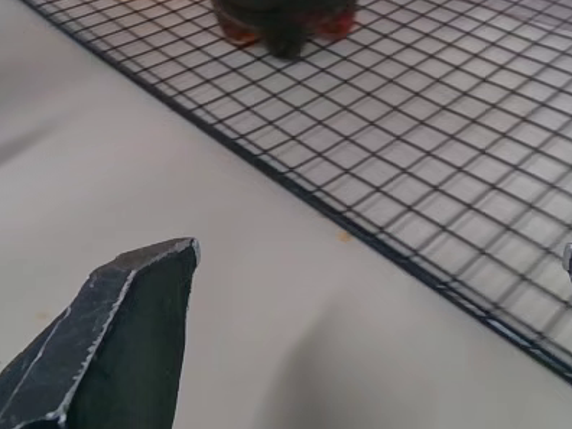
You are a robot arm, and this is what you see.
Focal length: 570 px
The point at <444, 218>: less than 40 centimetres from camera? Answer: yes
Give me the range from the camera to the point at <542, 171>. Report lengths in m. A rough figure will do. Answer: Maybe 0.18 metres.
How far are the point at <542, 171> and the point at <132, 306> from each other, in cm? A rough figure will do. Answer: I'd say 15 centimetres.
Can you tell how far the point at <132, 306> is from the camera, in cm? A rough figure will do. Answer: Estimated at 8 centimetres.
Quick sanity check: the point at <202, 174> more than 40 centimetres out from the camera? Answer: no
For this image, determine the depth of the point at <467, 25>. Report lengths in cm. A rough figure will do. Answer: Close to 25 centimetres.
